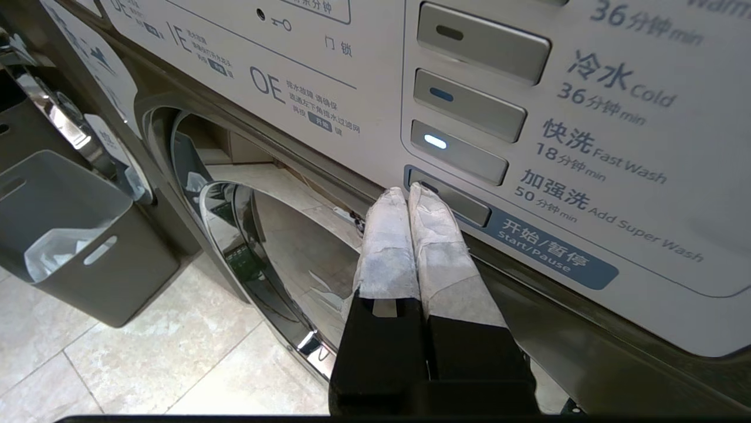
How far off is the grey bin at 56,195 from whoever took this picture? Use centimetres. A rough figure will do. Use a full sentence.
The range from the camera to the grey bin at 56,195 is 106 cm.

How long does the lowest grey button at 460,101 measure from end to end? Use centimetres. A rough figure will do. Use a full sentence.
The longest side of the lowest grey button at 460,101 is approximately 3 cm.

